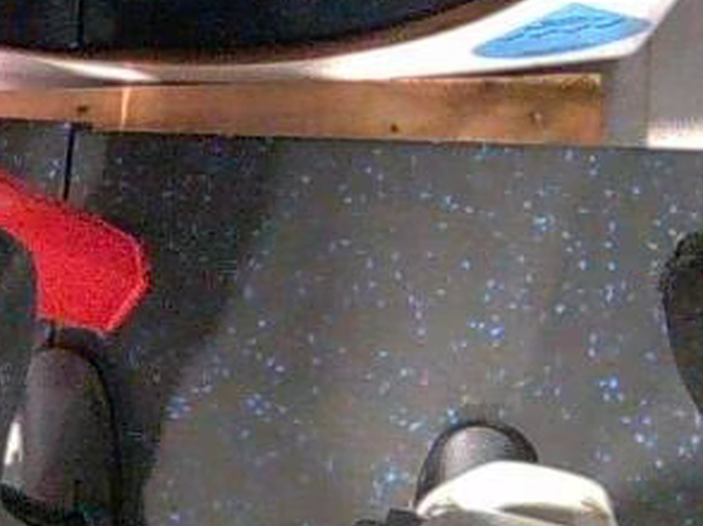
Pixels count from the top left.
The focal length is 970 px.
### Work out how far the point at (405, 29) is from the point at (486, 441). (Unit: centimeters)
Just about 23.9cm.

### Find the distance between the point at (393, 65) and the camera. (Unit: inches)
Estimated at 24.7in.

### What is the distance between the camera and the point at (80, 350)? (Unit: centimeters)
About 63.0cm from the camera.

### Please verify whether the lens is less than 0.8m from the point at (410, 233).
Yep

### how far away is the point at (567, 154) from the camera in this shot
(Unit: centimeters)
Its depth is about 60.8cm.

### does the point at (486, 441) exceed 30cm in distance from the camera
Yep

